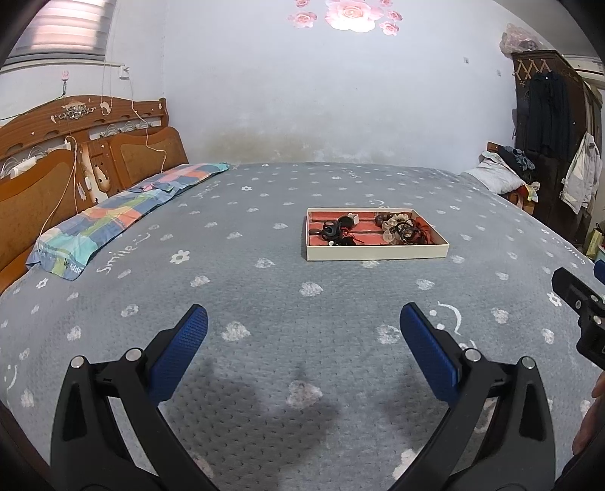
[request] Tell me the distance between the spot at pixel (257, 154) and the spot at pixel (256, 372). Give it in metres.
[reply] Approximately 1.61 metres
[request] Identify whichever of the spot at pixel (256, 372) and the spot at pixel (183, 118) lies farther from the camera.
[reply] The spot at pixel (183, 118)
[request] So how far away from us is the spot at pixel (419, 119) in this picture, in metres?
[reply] Approximately 1.43 metres
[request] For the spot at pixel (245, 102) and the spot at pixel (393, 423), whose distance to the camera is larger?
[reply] The spot at pixel (245, 102)
